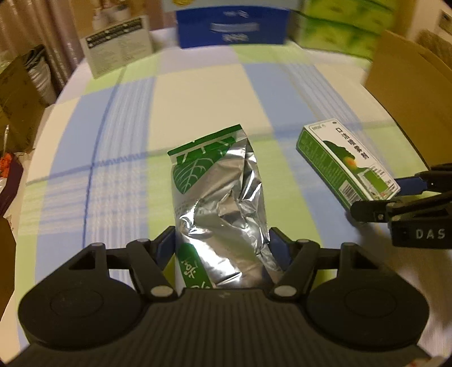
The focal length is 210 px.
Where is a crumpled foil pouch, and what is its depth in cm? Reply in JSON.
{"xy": [217, 192], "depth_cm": 13.6}
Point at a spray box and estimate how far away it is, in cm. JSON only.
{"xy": [347, 163], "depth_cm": 17.4}
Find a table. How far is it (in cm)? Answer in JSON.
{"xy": [197, 93], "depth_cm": 28.0}
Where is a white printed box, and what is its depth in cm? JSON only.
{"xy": [118, 45], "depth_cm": 29.7}
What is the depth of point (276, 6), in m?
0.302
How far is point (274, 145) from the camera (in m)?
0.229
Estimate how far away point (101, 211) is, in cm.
18.6
